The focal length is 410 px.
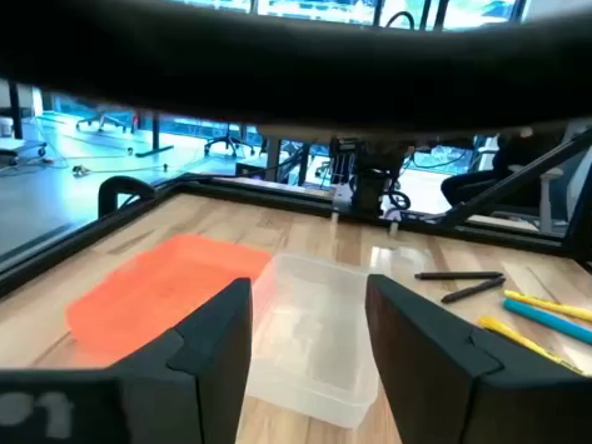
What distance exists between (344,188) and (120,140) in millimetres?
4283

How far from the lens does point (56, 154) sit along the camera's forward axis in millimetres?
3838

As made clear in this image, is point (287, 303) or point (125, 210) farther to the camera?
point (125, 210)

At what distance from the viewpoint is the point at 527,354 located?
66mm

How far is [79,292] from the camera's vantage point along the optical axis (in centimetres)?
42.2

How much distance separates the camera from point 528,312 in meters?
0.50

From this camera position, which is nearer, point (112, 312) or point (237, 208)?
point (112, 312)

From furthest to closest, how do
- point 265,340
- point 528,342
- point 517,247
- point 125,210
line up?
point 517,247 → point 125,210 → point 528,342 → point 265,340

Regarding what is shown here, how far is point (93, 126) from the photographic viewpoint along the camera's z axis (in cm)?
490.2

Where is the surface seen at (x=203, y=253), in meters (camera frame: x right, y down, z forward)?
(-0.120, 0.040, 0.518)

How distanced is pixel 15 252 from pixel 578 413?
271.4cm

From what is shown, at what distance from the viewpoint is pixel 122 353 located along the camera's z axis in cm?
33.4

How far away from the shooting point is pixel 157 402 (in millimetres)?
40

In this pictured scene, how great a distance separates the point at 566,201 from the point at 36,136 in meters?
4.83

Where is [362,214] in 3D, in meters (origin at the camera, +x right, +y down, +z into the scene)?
(0.120, -0.014, 0.752)

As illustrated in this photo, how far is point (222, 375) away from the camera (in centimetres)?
6.8

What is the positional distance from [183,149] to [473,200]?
3969mm

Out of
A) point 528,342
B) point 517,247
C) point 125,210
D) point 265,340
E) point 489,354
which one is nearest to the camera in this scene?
point 489,354

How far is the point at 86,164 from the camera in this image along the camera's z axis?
3749 millimetres

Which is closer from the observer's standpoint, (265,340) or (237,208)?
(265,340)

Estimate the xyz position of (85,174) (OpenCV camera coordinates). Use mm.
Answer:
(-1960, -442, 3673)

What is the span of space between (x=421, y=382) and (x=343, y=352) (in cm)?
32.1

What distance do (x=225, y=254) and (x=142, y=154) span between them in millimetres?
3935
